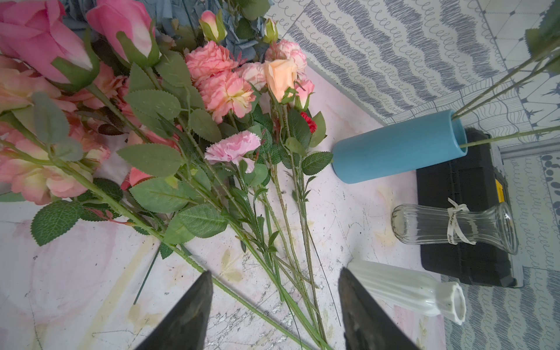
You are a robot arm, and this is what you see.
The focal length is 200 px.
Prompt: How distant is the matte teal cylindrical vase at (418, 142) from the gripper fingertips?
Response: Roughly 328 mm.

